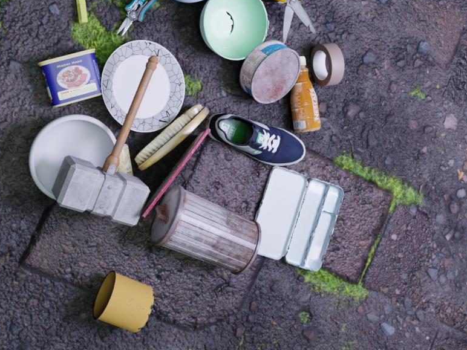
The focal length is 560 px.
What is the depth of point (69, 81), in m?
1.080
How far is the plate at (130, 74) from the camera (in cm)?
114.8
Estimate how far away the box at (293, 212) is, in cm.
125.7
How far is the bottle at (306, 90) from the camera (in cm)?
123.2
